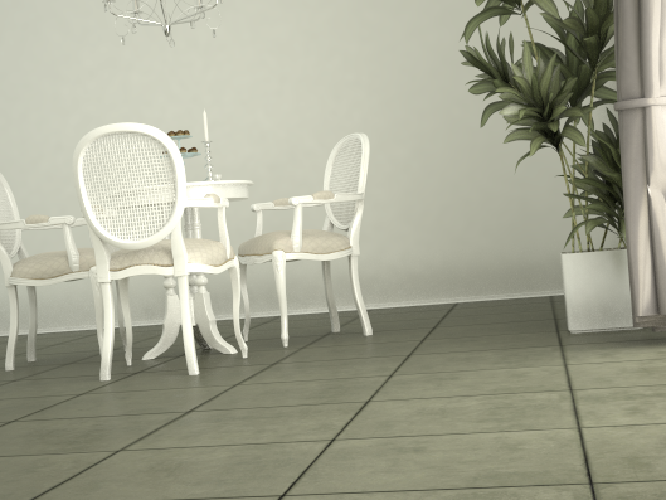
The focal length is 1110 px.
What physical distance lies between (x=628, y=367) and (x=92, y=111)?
17.2 ft

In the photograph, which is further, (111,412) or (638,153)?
(638,153)

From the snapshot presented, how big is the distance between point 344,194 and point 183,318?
131cm

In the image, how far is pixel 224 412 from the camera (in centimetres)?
351

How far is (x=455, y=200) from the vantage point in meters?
7.57

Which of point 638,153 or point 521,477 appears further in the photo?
point 638,153

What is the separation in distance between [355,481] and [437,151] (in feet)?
17.6

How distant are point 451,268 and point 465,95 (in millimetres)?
1184

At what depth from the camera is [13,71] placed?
8115mm

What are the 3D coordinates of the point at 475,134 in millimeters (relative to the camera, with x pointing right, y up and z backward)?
(962, 786, -7531)

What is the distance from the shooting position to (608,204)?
500cm

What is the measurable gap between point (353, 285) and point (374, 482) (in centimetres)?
338

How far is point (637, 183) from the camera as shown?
4.28m

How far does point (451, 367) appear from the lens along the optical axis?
13.6 feet

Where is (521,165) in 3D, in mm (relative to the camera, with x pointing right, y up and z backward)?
(1267, 568, -7485)

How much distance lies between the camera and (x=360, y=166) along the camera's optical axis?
5716mm

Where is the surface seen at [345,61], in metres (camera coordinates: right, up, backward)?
(0.09, 1.31, -7.67)

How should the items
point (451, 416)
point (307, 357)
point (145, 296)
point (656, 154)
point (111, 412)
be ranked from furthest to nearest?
point (145, 296)
point (307, 357)
point (656, 154)
point (111, 412)
point (451, 416)

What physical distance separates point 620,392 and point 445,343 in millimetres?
1796

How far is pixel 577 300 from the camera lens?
195 inches

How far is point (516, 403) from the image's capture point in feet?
10.5

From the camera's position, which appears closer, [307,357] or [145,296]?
[307,357]

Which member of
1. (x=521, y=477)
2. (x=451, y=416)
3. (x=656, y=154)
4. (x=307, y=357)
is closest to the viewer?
(x=521, y=477)
